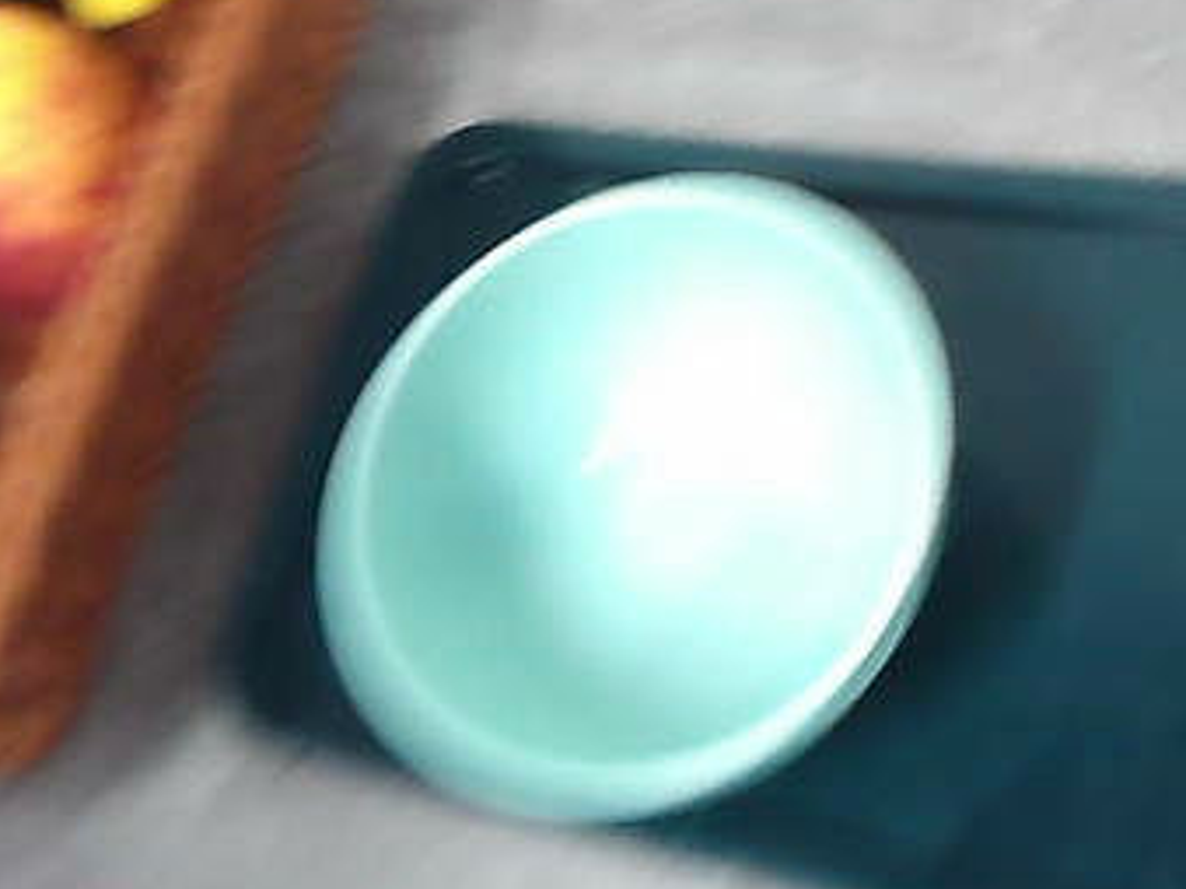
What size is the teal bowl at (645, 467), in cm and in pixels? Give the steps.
Physical span: about 12.3 cm
Edge pixels: (633, 187), (633, 817)
Apparent span = 817 - 187 = 630 px
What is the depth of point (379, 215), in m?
0.408
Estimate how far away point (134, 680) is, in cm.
38.4
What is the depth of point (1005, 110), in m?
0.360
